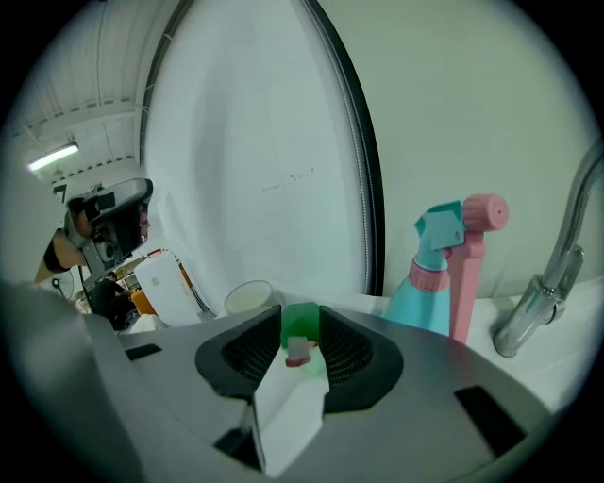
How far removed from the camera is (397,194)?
20.8 centimetres

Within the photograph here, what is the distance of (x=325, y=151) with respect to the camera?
0.543 feet

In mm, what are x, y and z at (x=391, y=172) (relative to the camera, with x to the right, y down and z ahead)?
(147, -112, 200)

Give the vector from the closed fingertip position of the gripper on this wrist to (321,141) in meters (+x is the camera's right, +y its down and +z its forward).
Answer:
(0.032, -0.180, 0.056)

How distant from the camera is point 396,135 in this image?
0.175 meters

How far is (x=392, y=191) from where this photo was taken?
21.2 centimetres

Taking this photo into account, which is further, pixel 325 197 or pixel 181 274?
pixel 181 274

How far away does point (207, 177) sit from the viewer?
13.91 inches

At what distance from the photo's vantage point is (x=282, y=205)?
0.240 m

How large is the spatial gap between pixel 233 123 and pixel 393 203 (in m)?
0.344

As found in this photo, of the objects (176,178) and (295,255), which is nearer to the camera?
(295,255)

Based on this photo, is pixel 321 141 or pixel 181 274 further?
pixel 181 274

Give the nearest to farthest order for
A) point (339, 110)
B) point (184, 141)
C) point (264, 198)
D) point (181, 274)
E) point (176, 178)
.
point (339, 110) → point (264, 198) → point (184, 141) → point (176, 178) → point (181, 274)

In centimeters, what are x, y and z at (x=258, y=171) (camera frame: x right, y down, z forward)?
(-8.0, -12.5, 23.9)

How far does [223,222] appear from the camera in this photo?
1.258 ft

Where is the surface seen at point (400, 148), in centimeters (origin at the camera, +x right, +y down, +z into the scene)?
(15.9, -14.8, 18.0)

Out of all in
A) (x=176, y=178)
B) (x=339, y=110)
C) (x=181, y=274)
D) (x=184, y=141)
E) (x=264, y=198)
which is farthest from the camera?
(x=181, y=274)

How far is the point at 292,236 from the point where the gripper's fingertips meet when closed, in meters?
0.161

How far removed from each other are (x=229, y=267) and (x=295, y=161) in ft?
1.445

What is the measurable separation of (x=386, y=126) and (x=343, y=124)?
93mm

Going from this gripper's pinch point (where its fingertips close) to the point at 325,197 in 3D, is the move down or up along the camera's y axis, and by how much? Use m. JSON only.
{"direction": "up", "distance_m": 0.112}

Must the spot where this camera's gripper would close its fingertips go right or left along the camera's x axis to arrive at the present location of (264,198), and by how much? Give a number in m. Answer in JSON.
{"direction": "left", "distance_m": 0.063}

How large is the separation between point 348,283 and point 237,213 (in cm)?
29.0

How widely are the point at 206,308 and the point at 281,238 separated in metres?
1.667

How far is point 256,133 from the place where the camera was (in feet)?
0.684

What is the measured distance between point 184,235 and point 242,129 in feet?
2.822

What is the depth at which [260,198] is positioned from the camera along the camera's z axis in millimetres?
262
